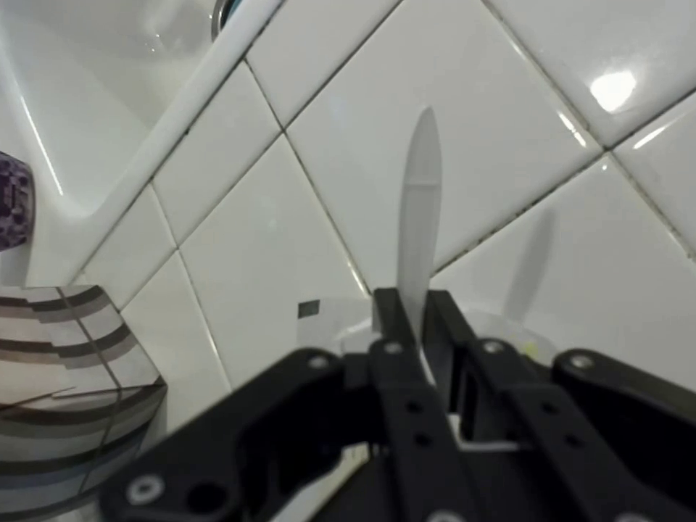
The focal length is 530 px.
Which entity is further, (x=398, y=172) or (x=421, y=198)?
(x=398, y=172)

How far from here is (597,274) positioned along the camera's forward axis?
0.20 metres

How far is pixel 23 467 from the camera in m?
0.29

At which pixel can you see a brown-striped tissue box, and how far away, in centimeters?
[13, 406], 27.2 centimeters

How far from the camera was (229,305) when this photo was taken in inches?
12.26

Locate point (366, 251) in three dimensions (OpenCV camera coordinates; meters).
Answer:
(0.009, -0.005, 0.254)

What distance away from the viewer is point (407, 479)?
77 millimetres

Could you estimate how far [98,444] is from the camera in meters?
0.33

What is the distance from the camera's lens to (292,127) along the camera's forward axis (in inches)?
11.18

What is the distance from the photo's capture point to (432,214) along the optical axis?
0.543ft

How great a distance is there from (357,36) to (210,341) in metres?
0.19

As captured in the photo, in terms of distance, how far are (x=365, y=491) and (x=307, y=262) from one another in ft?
0.64

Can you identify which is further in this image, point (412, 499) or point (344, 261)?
point (344, 261)

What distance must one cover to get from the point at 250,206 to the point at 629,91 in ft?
0.63

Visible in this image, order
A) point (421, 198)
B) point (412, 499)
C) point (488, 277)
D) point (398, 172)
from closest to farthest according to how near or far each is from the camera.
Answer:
1. point (412, 499)
2. point (421, 198)
3. point (488, 277)
4. point (398, 172)

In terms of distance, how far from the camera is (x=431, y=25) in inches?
9.23

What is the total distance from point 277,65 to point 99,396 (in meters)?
0.22

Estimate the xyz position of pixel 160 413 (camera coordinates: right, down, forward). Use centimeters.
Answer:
(-12.5, 10.2, 34.8)
